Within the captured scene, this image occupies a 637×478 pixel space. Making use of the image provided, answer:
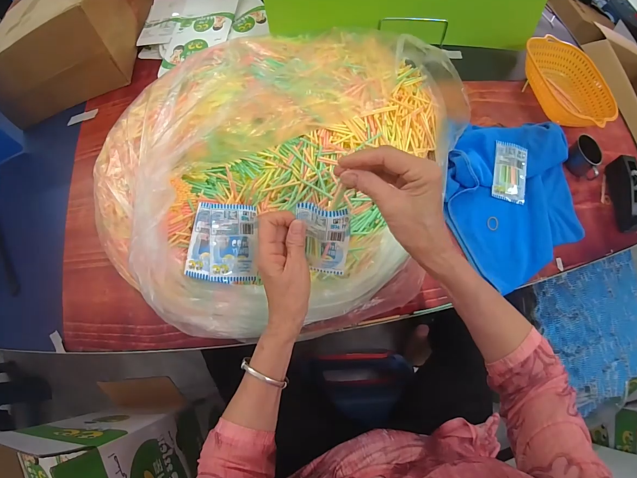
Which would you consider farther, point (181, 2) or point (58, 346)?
point (181, 2)

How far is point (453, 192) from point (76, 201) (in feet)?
2.298

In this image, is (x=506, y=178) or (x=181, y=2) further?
(x=181, y=2)

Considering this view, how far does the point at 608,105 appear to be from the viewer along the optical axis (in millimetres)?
506

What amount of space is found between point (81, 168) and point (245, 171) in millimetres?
383

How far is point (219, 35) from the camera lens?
60.4 centimetres

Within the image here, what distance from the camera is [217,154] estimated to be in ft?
1.558

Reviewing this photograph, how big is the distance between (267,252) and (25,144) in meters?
0.756

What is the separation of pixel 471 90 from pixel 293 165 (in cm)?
40.3

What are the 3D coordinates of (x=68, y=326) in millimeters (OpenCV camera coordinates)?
(-463, 169, 485)

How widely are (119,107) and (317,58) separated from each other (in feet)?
1.440

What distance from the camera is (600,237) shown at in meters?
0.486

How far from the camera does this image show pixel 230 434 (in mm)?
334

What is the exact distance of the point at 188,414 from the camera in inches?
24.36

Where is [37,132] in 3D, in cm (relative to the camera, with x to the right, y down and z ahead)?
(-70.2, -25.8, 59.0)

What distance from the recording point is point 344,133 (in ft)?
1.705

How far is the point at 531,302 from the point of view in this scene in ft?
1.873

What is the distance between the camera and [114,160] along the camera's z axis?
47.0 centimetres

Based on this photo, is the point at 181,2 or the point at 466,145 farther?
the point at 181,2

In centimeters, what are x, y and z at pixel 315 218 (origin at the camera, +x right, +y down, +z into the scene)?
(-0.3, -2.3, 37.4)

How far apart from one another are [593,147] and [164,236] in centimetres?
76.6
